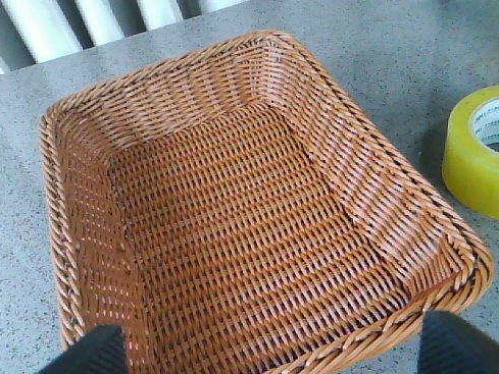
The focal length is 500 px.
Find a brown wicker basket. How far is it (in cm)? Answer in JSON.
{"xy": [240, 221], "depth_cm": 39.6}
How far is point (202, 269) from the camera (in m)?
0.370
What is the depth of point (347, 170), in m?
0.387
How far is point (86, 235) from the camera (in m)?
0.358
